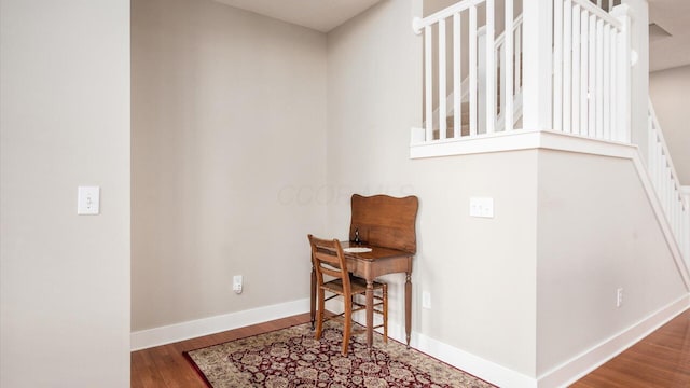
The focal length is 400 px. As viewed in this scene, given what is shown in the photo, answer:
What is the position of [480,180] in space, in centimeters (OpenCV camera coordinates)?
(82, -8, 241)

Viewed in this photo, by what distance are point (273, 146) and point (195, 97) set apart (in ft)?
2.46

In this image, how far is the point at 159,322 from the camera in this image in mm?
2920

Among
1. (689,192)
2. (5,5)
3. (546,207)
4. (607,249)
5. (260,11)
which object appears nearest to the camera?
(5,5)

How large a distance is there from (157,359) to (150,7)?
248cm

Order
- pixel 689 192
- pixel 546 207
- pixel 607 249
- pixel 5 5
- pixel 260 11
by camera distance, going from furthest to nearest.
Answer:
pixel 689 192, pixel 260 11, pixel 607 249, pixel 546 207, pixel 5 5

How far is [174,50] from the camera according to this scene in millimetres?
2977

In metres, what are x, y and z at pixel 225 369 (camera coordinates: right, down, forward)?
(-0.75, 1.11, 2.50)

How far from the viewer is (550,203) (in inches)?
87.8

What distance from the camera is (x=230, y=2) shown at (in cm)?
319

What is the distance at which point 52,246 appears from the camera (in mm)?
1700

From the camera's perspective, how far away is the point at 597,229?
2.63 m

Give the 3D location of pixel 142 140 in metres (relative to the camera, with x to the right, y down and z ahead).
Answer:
(-1.45, -0.38, 2.85)

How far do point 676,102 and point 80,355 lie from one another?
7.43 metres

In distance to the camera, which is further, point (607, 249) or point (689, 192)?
point (689, 192)

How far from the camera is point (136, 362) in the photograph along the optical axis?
103 inches

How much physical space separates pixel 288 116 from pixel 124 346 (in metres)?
2.29

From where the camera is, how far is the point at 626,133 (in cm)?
300

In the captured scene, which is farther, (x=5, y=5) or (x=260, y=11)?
(x=260, y=11)

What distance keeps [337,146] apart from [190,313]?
1880 millimetres

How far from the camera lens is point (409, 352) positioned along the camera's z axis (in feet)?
9.06

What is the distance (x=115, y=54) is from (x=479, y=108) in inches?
107
